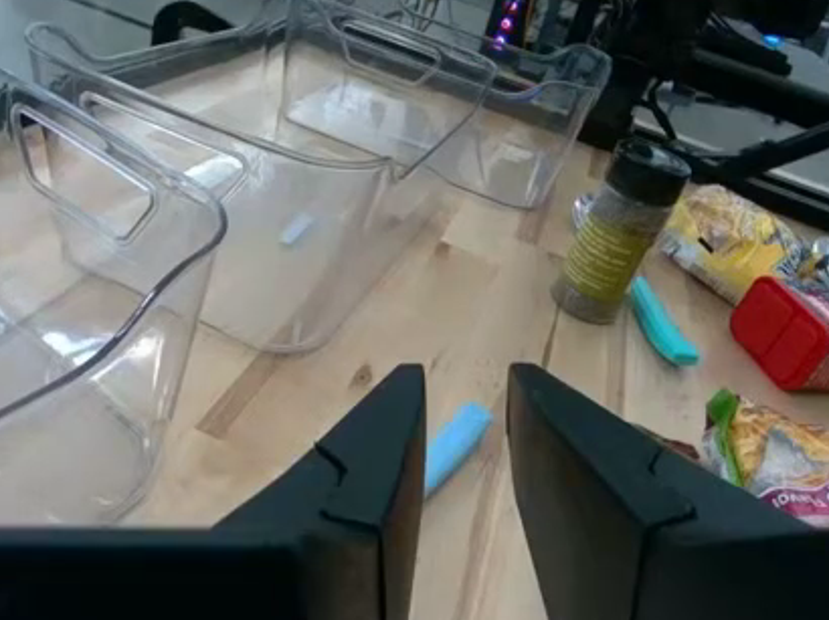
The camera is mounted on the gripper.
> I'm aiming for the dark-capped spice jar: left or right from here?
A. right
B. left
A
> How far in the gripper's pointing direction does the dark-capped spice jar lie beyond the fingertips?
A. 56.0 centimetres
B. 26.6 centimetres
B
